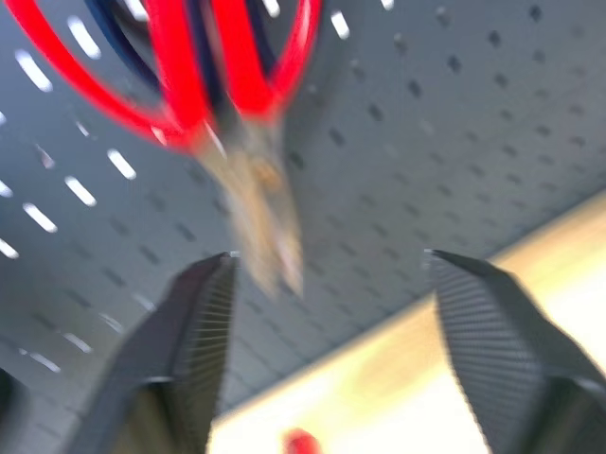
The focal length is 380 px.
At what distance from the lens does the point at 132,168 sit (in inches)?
6.75

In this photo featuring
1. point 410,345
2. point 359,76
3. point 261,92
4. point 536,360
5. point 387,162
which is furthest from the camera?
point 410,345

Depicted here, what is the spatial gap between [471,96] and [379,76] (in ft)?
0.187

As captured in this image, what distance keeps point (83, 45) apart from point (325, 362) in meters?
0.251

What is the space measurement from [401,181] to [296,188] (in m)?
0.063

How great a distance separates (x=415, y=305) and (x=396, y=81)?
172 mm

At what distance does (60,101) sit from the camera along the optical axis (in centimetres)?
15.0

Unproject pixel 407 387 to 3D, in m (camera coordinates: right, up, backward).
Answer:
(0.070, -0.107, -0.250)

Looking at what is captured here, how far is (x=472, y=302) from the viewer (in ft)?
0.271

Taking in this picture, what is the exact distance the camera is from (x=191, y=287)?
8.0cm

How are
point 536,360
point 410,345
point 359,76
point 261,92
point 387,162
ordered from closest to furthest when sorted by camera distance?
point 536,360 → point 261,92 → point 359,76 → point 387,162 → point 410,345

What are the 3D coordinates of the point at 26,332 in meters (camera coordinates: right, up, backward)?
(-0.159, -0.060, -0.213)

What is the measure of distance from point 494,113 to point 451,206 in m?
0.061

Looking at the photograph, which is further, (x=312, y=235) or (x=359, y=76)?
(x=312, y=235)

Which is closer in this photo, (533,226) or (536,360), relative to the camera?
(536,360)

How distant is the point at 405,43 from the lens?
0.172m

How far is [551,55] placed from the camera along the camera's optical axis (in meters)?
0.198

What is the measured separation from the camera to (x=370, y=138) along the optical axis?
0.196 m

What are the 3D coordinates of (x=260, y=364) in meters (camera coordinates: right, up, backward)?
(-0.032, -0.105, -0.287)

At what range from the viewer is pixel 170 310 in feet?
0.238

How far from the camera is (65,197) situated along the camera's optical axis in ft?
0.564

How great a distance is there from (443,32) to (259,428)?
283 mm

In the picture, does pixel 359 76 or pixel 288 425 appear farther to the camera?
pixel 288 425
